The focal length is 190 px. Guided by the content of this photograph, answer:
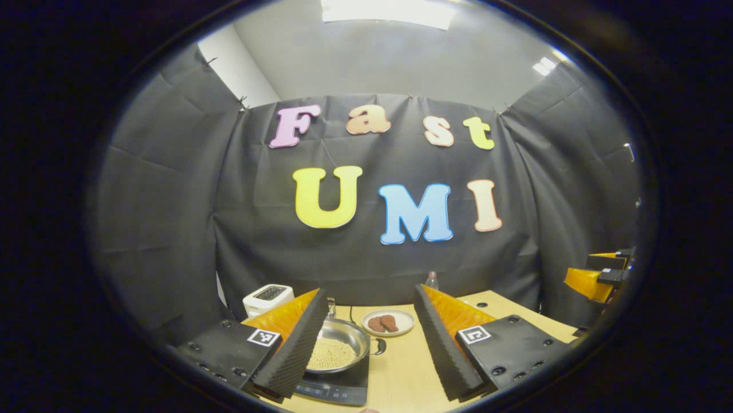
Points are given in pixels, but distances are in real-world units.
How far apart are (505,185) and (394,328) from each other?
104.5 cm

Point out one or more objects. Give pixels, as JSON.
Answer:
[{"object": "steel pot", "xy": [342, 346]}, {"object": "black induction cooktop", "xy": [337, 387]}]

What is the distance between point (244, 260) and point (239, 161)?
65.4cm

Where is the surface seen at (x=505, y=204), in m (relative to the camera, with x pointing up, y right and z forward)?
(0.034, 0.808, 0.839)

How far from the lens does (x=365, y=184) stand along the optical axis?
2.972 feet

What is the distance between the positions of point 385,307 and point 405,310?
10.2 centimetres

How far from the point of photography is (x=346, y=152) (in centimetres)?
92.4

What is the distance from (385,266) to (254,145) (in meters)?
1.089

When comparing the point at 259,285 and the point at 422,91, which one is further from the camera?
the point at 422,91

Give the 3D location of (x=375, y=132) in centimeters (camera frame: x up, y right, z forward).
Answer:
(49.7, 5.2, 95.2)

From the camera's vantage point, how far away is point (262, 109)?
989 millimetres

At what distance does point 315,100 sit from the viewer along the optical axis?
1.018 metres

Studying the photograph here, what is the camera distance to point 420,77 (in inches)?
70.04

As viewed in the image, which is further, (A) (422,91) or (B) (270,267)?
(A) (422,91)

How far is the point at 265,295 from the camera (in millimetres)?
542

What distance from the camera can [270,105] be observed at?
996mm

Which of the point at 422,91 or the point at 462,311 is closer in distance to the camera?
the point at 462,311

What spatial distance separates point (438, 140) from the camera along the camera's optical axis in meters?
0.967
